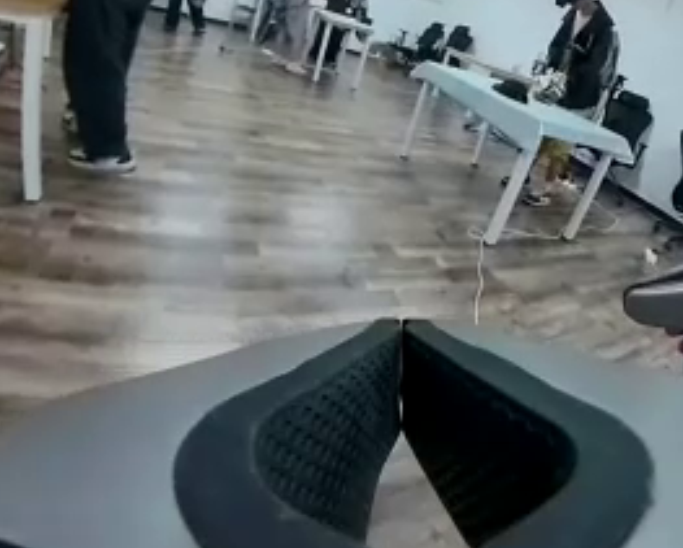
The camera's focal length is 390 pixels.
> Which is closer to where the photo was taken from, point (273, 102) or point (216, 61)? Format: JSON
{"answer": "point (273, 102)"}
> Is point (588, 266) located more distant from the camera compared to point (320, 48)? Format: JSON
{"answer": false}
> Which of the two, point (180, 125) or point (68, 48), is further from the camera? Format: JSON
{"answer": "point (180, 125)"}
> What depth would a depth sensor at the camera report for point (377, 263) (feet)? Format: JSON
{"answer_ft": 5.7}
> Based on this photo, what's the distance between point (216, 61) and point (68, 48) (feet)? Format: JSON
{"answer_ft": 9.0}
